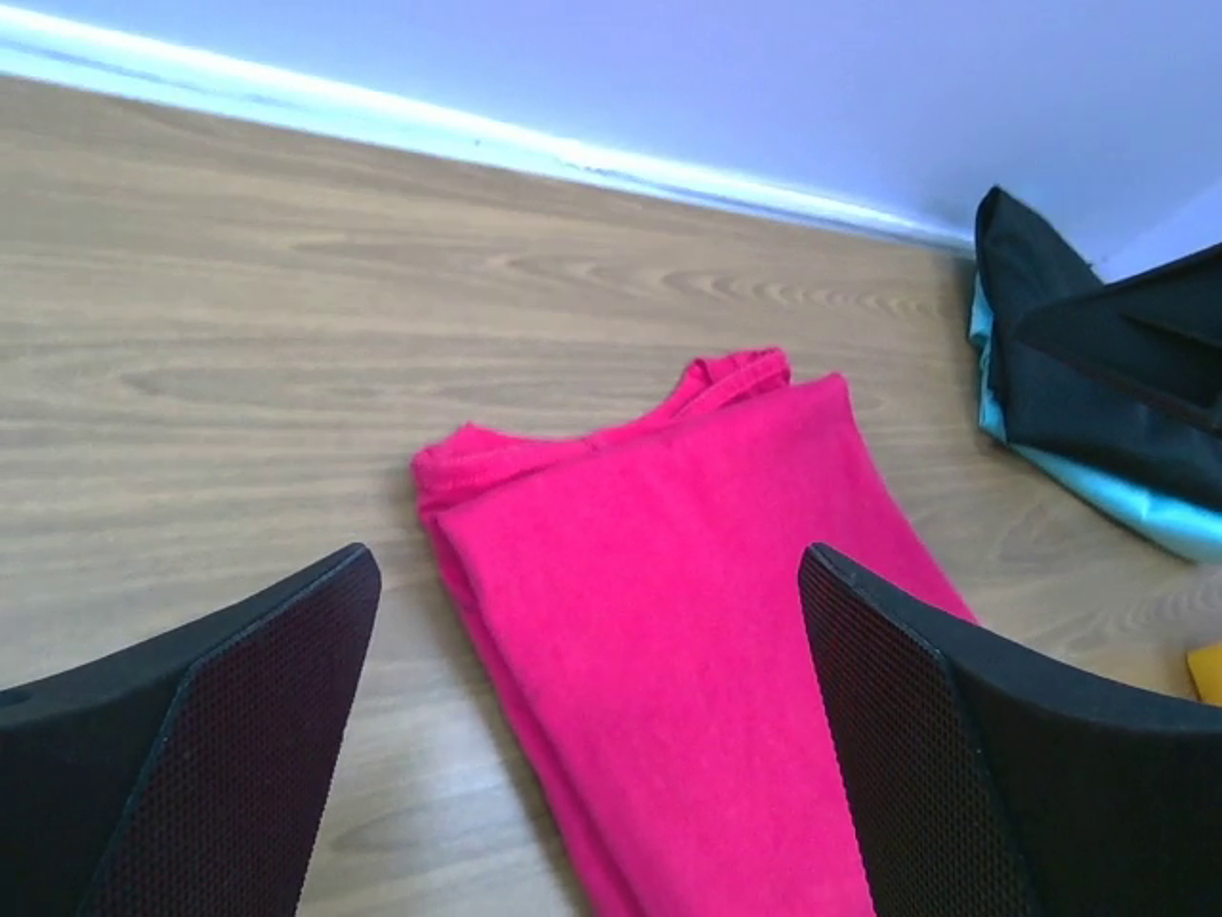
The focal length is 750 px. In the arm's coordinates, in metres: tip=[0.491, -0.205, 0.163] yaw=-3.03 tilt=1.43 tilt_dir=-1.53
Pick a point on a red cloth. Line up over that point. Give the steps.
Red cloth: pixel (621, 562)
Where the gripper would land: (415, 711)
Gap right in the picture ≈ 0.066 m
Gap up in the picture ≈ 0.058 m
Picture right, in the arm's axes = (cos(yaw), sin(yaw)) = (cos(-3.03), sin(-3.03)) = (-0.994, -0.111)
Picture up, in the arm's axes = (-sin(yaw), cos(yaw)) = (0.111, -0.994)
Move = gap right × picture right + gap up × picture up = 0.066 × (-0.994, -0.111) + 0.058 × (0.111, -0.994) = (-0.059, -0.065) m
Goal = tip + move = (0.491, -0.205) + (-0.059, -0.065) = (0.432, -0.270) m
Distance to move = √((-0.059)² + (-0.065)²) = 0.088 m
Lined up before moving (within 0.02 m)? 0.088 ≥ 0.02, so no
